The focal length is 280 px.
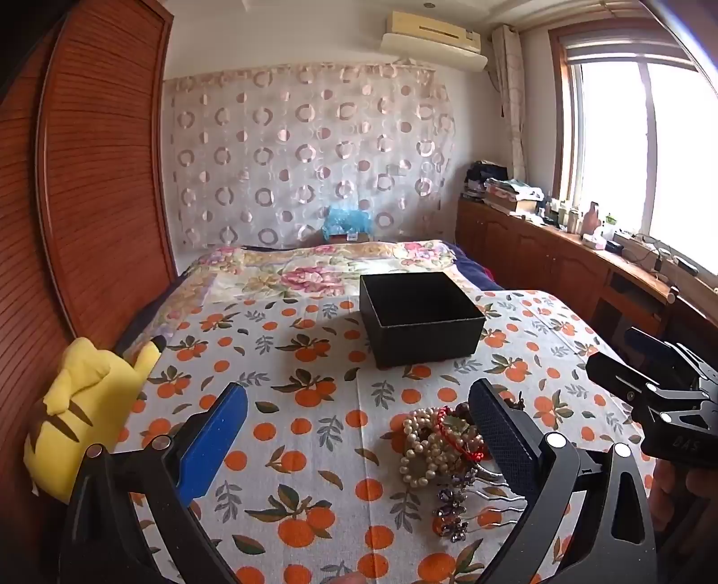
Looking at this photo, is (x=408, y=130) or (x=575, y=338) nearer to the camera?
(x=575, y=338)

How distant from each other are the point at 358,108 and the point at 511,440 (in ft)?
7.31

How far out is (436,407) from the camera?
9.97 inches

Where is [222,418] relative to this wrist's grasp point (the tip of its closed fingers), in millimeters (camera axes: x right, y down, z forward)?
(-47, 5, -48)

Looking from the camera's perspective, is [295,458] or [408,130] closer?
[295,458]

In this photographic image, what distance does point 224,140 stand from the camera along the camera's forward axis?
1611 mm

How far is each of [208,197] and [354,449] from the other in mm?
2181

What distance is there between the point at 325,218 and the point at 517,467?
2.19 metres

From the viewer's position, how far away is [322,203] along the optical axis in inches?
80.13

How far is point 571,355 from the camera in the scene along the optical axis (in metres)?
0.31

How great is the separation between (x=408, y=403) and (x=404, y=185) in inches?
82.20

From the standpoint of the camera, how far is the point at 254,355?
0.32 m

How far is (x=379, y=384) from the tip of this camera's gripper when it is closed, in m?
0.16

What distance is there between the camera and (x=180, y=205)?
5.759 feet

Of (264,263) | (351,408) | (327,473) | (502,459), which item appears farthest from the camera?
(264,263)

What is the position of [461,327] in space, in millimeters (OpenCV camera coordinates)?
(115, 24, 292)

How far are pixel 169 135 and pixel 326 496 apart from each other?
7.937ft

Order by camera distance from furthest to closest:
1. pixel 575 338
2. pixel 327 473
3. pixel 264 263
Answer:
pixel 264 263 > pixel 575 338 > pixel 327 473

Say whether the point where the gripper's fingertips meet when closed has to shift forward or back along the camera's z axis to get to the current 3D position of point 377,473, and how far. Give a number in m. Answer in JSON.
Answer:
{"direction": "forward", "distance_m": 0.064}

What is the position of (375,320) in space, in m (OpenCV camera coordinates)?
(0.018, 0.015, 0.296)

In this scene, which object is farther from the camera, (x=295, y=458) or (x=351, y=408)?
(x=351, y=408)

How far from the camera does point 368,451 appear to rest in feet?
0.70

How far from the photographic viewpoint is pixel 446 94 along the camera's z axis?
1.69 m

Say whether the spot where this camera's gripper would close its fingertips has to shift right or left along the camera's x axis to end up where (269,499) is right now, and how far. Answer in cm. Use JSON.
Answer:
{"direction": "left", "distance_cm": 6.9}

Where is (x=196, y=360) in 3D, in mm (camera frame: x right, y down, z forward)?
(-203, 68, 300)

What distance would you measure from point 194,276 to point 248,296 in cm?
34.1

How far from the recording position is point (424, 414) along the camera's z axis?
0.23 metres
